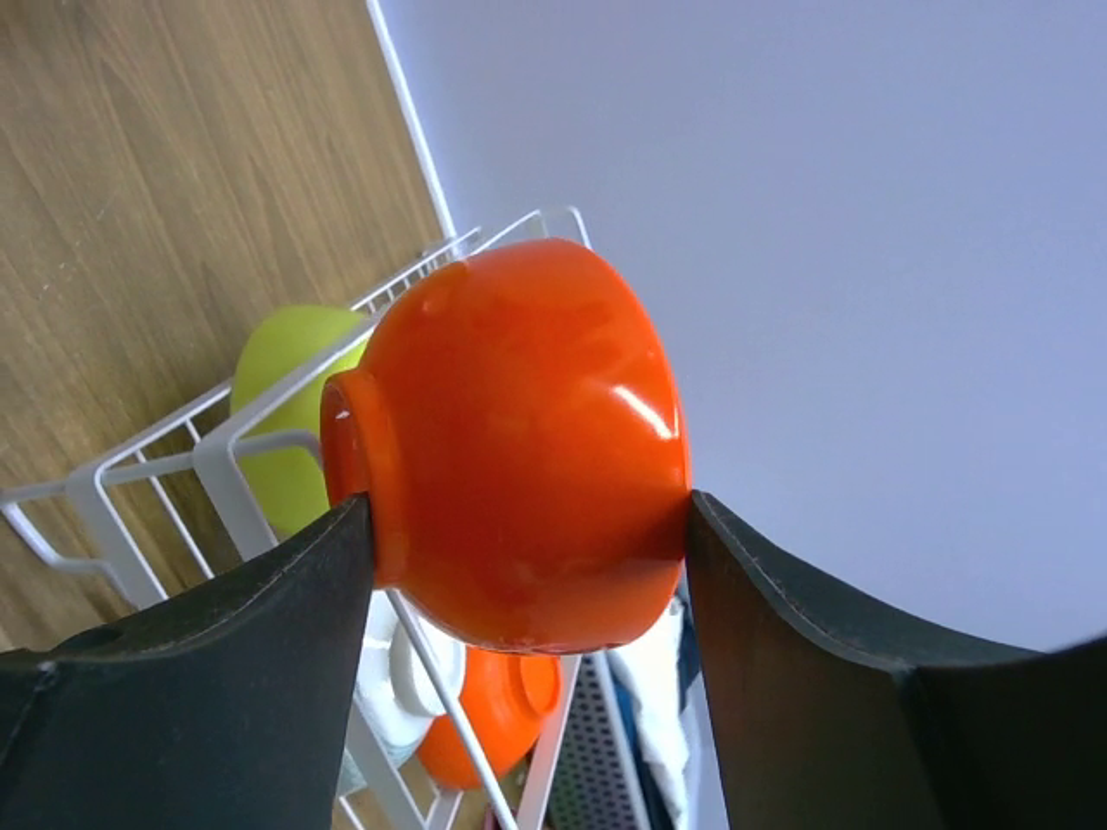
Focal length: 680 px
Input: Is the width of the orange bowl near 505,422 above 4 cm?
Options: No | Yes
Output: Yes
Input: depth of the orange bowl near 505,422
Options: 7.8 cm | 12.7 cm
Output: 12.7 cm
